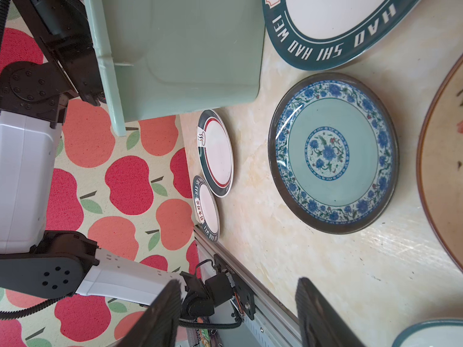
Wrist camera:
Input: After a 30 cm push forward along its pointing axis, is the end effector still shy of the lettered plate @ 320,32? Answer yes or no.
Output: No.
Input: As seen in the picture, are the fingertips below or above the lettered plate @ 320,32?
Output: Below.
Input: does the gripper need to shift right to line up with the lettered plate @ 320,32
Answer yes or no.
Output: Yes.
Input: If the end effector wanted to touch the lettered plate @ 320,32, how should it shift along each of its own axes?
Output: 8.3 cm right, 11.4 cm up, 17.2 cm forward.
